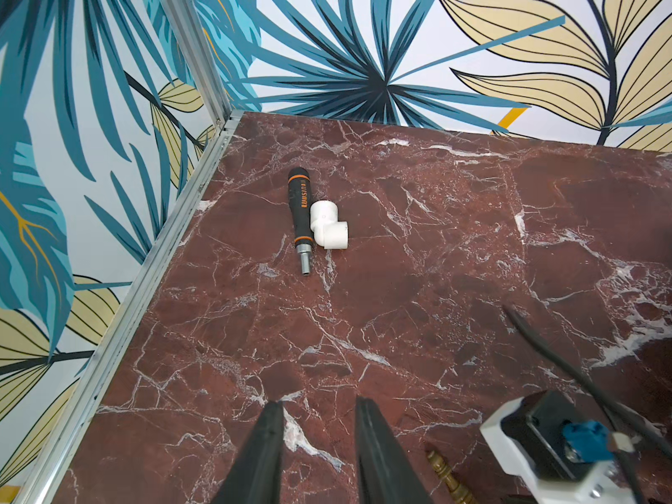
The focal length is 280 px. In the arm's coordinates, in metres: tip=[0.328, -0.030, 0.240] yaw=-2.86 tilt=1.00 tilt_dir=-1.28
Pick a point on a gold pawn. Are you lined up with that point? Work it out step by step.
Gold pawn: at (454, 484)
Spot straight below the gripper: (322, 421)
Gap right in the image ≈ 0.119 m
Gap up in the image ≈ -0.048 m
Image right, in the arm's axes = (cos(yaw), sin(yaw)) = (cos(-2.86), sin(-2.86)) = (-0.961, -0.278)
Image up, in the arm's axes = (-sin(yaw), cos(yaw)) = (0.278, -0.961)
Move = gap right × image right + gap up × image up = 0.119 × (-0.961, -0.278) + (-0.048) × (0.278, -0.961) = (-0.128, 0.013) m
Goal = tip + move = (0.328, -0.030) + (-0.128, 0.013) = (0.200, -0.017) m
Length of the move = √((-0.128)² + 0.013²) = 0.129 m
Lined up (within 0.02 m)? 0.129 ≥ 0.02, so no
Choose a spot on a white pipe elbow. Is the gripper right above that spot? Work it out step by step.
White pipe elbow: at (328, 229)
Spot straight below the gripper: (322, 421)
Gap right in the image ≈ 0.011 m
Gap up in the image ≈ 0.200 m
Image right, in the arm's axes = (cos(yaw), sin(yaw)) = (cos(-2.86), sin(-2.86)) = (-0.961, -0.278)
Image up, in the arm's axes = (-sin(yaw), cos(yaw)) = (0.278, -0.961)
Move = gap right × image right + gap up × image up = 0.011 × (-0.961, -0.278) + 0.200 × (0.278, -0.961) = (0.045, -0.195) m
Goal = tip + move = (0.328, -0.030) + (0.045, -0.195) = (0.373, -0.225) m
Length of the move = √(0.045² + (-0.195)²) = 0.200 m
Lined up (within 0.02 m)? 0.200 ≥ 0.02, so no
